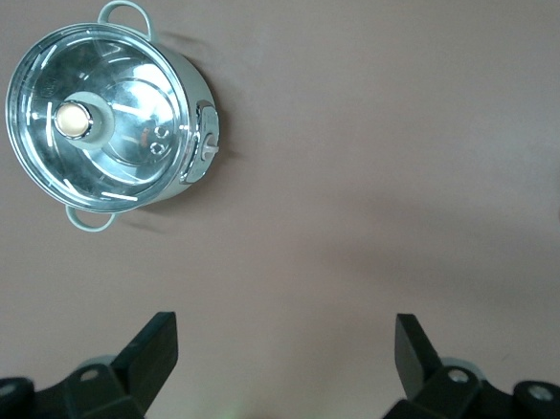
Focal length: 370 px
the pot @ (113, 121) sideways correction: 23 centimeters left.
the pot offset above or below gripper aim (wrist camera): 12 centimeters up.
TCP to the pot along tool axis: 29 centimeters.
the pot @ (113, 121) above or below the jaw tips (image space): Above.
